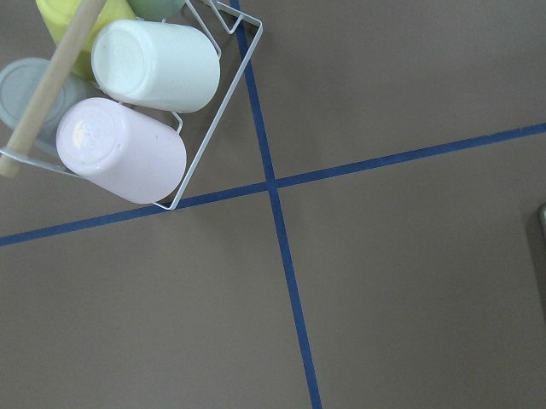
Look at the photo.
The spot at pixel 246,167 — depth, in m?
0.43 meters.

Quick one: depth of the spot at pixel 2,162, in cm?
26 centimeters.

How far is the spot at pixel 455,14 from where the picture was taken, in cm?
42 centimeters.

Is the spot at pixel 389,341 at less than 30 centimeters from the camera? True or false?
False.

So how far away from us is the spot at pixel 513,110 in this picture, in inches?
16 inches.

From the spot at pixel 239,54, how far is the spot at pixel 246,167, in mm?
124 millimeters.

